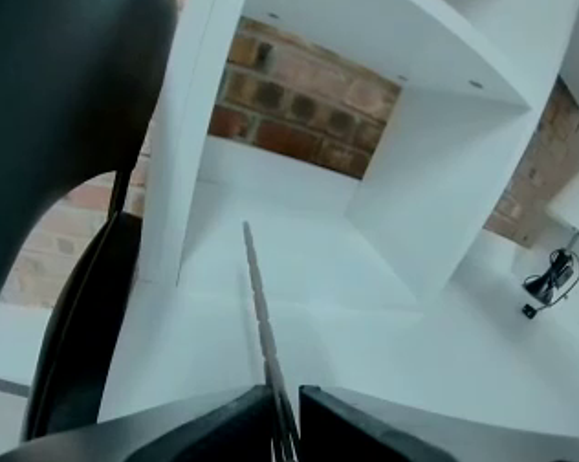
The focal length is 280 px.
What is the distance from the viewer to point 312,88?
439mm

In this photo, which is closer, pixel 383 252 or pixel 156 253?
pixel 156 253

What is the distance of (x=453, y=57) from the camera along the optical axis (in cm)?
19.9

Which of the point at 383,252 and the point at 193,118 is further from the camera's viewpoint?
the point at 383,252

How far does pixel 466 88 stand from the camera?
25.3cm

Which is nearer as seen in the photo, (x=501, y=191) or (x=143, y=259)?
(x=143, y=259)

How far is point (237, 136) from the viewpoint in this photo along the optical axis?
44.8 cm

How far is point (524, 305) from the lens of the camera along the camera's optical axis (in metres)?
0.443

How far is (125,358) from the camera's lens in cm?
13.3

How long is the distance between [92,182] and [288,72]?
1.242 ft

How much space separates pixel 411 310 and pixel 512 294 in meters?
0.425

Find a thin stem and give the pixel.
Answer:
(257, 303)

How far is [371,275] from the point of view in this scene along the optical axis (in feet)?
1.027

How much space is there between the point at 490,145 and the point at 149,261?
32.7 centimetres

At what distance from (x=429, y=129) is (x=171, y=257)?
33.0 centimetres

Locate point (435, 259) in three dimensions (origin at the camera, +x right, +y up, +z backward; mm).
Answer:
(162, -30, -287)

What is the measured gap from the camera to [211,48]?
13.2 centimetres

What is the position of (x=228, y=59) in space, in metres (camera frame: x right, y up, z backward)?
(-0.092, 0.265, -0.388)
